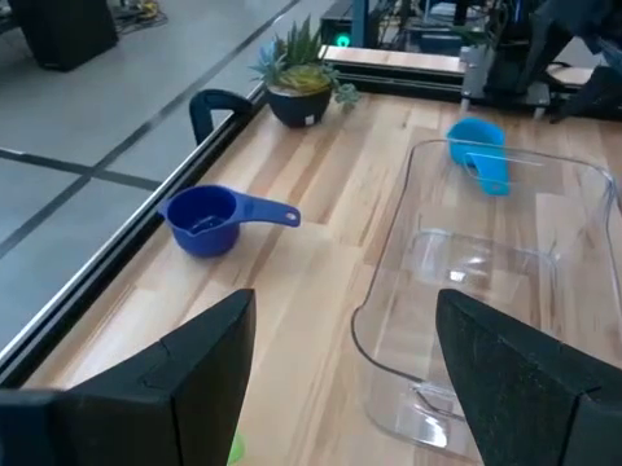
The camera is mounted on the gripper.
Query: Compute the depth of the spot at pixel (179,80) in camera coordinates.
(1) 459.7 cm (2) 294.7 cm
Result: (2)
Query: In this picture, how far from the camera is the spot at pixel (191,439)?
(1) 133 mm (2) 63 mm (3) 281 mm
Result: (2)
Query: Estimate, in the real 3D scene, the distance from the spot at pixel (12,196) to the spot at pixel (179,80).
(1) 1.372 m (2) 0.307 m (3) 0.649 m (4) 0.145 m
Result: (1)
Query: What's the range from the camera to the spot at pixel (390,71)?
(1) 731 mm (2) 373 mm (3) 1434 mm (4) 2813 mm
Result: (1)
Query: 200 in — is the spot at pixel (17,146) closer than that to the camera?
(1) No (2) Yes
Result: (2)
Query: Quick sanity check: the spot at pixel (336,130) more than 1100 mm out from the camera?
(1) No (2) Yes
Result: (1)
